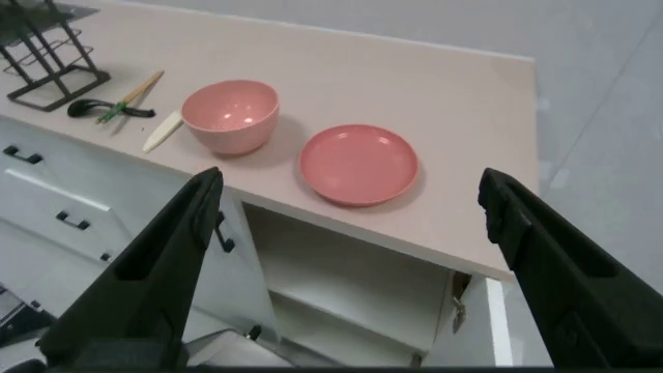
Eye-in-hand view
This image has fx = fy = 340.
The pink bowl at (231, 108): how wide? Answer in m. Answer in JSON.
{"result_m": 0.147}
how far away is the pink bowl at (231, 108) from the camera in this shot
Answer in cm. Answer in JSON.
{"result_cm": 56.7}
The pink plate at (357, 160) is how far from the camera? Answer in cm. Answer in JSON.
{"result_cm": 52.0}
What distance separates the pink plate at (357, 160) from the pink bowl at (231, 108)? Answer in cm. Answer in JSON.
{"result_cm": 23.1}
